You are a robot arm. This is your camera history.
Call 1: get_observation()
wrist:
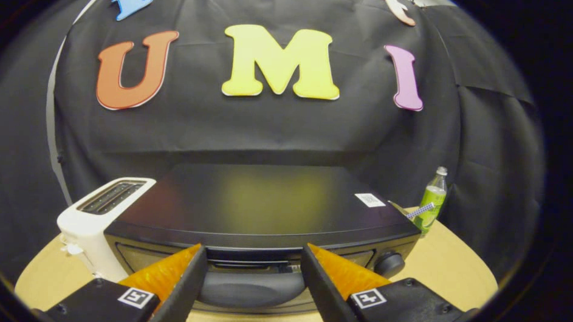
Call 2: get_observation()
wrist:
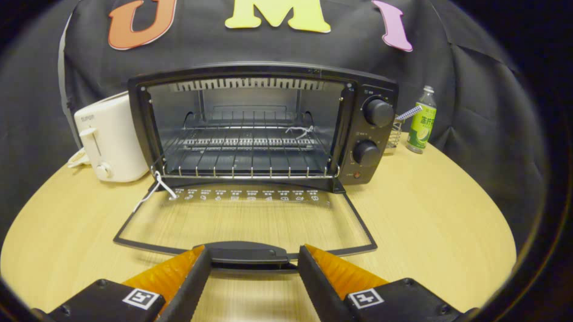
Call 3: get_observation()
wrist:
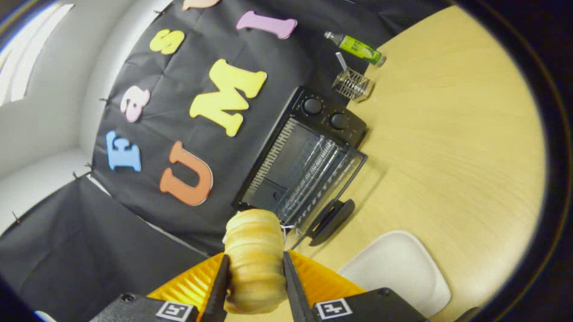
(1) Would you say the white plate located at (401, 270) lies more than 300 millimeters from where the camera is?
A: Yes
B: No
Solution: B
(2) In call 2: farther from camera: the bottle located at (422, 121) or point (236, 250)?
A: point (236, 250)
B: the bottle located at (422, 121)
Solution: B
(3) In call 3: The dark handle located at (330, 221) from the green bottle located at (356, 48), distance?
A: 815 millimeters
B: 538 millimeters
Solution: B
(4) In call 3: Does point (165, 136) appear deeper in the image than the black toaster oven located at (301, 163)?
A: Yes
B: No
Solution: A
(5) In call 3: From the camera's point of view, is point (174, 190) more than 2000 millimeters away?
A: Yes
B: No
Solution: B
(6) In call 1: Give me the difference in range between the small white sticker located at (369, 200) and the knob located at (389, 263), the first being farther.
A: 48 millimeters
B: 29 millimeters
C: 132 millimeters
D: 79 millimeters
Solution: D
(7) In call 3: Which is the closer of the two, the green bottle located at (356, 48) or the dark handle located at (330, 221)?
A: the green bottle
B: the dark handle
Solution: B
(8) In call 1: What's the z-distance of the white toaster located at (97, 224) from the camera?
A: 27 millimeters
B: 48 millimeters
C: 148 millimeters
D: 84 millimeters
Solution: C
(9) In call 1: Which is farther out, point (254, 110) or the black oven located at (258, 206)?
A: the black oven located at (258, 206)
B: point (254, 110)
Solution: B
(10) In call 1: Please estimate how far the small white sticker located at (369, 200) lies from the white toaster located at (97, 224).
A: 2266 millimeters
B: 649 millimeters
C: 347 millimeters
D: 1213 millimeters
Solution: C
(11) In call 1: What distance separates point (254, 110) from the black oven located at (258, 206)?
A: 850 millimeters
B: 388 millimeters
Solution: B
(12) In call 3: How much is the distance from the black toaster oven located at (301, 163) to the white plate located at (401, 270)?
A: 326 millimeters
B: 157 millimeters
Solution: A
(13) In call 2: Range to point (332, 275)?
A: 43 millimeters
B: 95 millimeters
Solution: B
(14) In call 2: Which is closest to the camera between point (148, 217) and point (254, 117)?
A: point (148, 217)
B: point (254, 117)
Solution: A
